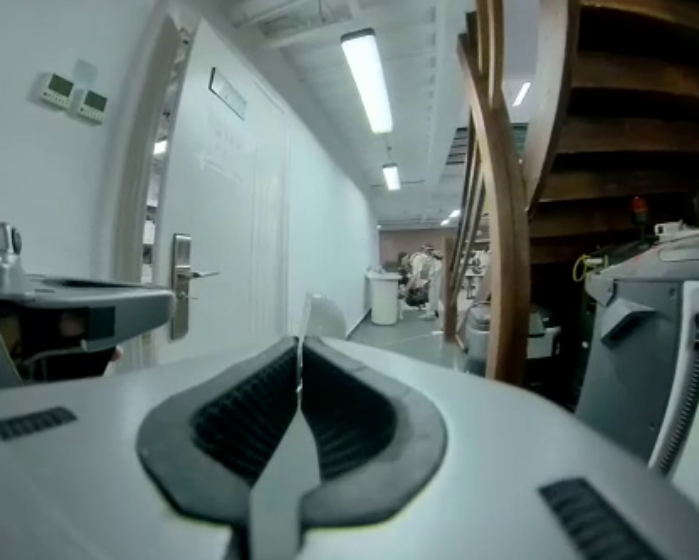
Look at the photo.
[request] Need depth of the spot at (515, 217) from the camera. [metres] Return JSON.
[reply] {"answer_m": 1.107}
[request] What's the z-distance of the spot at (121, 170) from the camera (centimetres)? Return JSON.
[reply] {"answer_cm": 50.0}
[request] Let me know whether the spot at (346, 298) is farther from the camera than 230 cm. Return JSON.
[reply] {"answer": true}
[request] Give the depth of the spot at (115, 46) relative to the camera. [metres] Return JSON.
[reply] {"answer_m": 0.342}
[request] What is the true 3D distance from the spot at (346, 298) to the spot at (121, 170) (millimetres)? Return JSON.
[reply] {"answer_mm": 2711}
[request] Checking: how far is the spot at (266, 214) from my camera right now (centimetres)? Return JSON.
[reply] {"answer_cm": 127.4}
